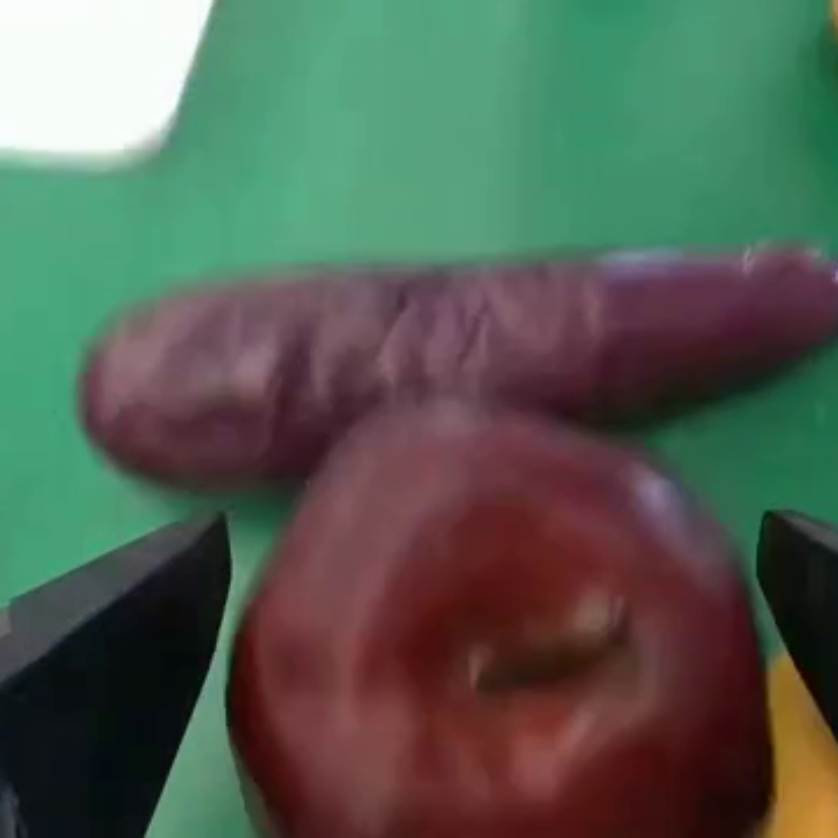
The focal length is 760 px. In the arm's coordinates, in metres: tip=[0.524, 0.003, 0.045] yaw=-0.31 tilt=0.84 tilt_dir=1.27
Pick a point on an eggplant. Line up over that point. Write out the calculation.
Eggplant: at (469, 352)
Spot straight below the gripper: (497, 557)
Offset right in the picture ≈ -0.003 m
Offset up in the picture ≈ 0.037 m
Picture right, in the arm's axes = (cos(yaw), sin(yaw)) = (cos(-0.31), sin(-0.31)) = (0.952, -0.305)
Picture up, in the arm's axes = (-sin(yaw), cos(yaw)) = (0.305, 0.952)
Move = offset right × picture right + offset up × picture up = -0.003 × (0.952, -0.305) + 0.037 × (0.305, 0.952) = (0.008, 0.036) m
Goal = tip + move = (0.524, 0.003) + (0.008, 0.036) = (0.532, 0.039) m
Length of the move = √(0.008² + 0.036²) = 0.037 m
Lined up already (within 0.02 m)? 0.037 ≥ 0.02, so no
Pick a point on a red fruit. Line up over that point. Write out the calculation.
Red fruit: at (496, 627)
Spot straight below the gripper: (497, 557)
Offset right in the picture ≈ -0.002 m
Offset up in the picture ≈ -0.016 m
Picture right, in the arm's axes = (cos(yaw), sin(yaw)) = (cos(-0.31), sin(-0.31)) = (0.952, -0.305)
Picture up, in the arm's axes = (-sin(yaw), cos(yaw)) = (0.305, 0.952)
Move = offset right × picture right + offset up × picture up = -0.002 × (0.952, -0.305) + (-0.016) × (0.305, 0.952) = (-0.007, -0.015) m
Goal = tip + move = (0.524, 0.003) + (-0.007, -0.015) = (0.517, -0.012) m
Length of the move = √((-0.007)² + (-0.015)²) = 0.017 m
Lined up already (within 0.02 m)? 0.017 < 0.02, so yes
